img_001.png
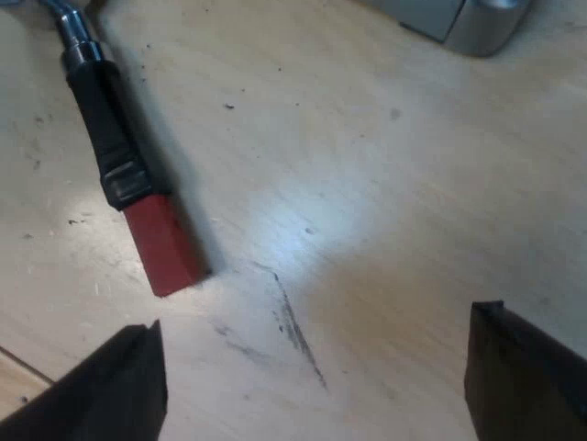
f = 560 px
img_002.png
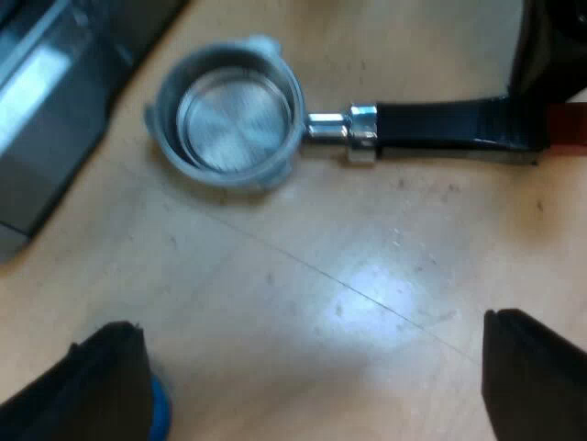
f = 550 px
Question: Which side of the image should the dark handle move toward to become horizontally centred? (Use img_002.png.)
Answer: left

